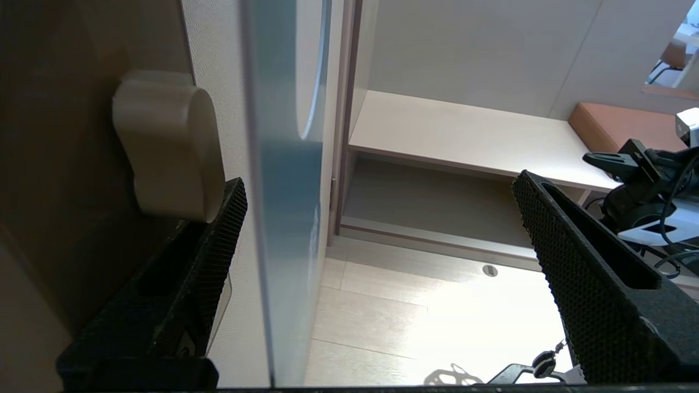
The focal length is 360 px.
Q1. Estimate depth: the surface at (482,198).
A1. 1.54 m

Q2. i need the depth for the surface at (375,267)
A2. 1.27 m

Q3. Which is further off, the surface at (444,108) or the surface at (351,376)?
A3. the surface at (444,108)

